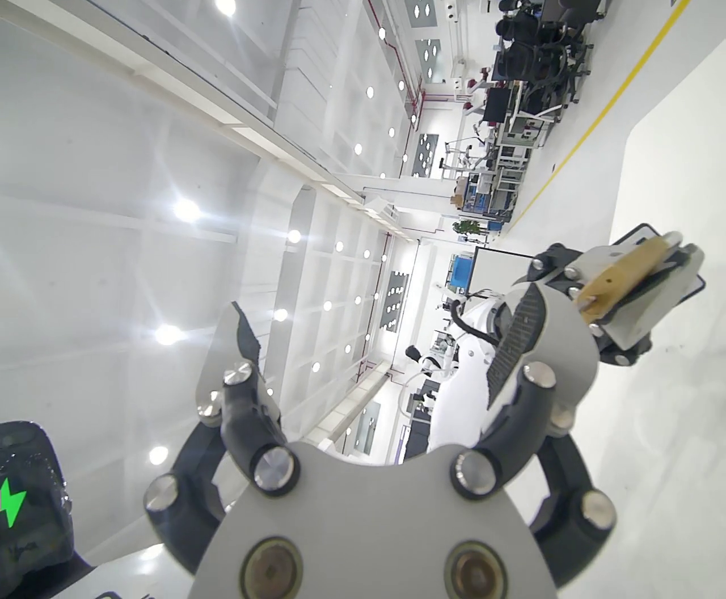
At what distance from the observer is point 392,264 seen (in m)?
6.998

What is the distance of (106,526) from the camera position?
2505mm

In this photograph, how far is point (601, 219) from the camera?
2056 mm

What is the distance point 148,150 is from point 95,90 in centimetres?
55.3

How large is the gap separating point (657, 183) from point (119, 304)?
3384 millimetres

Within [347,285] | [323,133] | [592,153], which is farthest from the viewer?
[347,285]

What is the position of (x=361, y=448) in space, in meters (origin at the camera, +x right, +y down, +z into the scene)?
(-0.135, 4.247, 6.855)

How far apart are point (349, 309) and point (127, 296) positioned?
416.5 cm

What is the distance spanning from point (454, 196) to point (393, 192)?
119.5cm

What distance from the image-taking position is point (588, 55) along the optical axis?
120.43 inches

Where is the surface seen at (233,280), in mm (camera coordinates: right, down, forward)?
(-1676, -58, 3378)

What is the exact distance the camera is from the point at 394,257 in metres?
6.989

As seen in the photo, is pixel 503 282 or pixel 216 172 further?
pixel 216 172

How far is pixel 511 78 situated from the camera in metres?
3.412

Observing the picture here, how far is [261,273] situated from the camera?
12.195 ft

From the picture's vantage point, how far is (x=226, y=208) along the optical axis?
3101 mm

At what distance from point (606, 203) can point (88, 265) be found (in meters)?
4.237

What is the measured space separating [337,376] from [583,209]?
5390 mm

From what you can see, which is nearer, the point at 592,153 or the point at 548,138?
the point at 592,153

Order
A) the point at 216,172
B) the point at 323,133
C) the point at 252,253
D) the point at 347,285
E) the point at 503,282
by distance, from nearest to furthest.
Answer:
1. the point at 503,282
2. the point at 216,172
3. the point at 252,253
4. the point at 323,133
5. the point at 347,285

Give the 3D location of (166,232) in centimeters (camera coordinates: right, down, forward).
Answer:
(-200.0, -52.0, 260.0)

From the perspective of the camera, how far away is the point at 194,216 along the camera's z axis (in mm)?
2793

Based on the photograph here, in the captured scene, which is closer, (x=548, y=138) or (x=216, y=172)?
(x=216, y=172)
